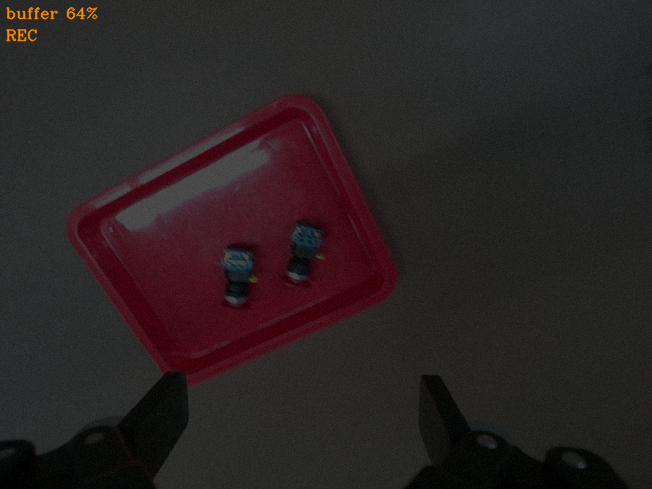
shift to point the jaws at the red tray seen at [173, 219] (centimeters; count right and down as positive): [-18.2, -7.0]
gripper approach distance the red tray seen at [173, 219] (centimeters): 32.8
